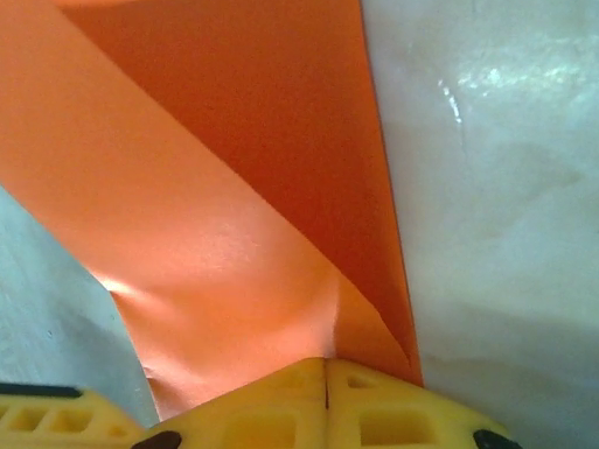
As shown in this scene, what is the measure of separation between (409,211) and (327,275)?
21mm

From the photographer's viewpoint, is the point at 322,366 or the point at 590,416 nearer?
the point at 590,416

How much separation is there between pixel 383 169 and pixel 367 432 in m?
0.041

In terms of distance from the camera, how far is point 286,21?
70mm

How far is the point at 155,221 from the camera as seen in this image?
0.105 meters

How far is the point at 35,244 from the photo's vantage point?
18.6 cm

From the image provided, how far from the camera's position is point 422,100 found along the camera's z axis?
0.210ft

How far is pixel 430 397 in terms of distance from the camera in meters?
0.073

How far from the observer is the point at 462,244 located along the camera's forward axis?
0.219 ft

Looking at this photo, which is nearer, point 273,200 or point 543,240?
point 543,240

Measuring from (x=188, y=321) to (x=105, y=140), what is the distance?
4.8cm

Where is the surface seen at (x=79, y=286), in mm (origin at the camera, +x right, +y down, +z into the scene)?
(-79, 22, 169)

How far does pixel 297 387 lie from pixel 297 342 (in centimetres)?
1.7

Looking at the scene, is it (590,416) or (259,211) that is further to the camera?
(259,211)

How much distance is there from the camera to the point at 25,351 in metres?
0.243

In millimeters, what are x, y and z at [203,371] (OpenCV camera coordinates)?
(-26, 39, 126)

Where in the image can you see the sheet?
(207,193)

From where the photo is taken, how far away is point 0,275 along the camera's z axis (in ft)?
0.763
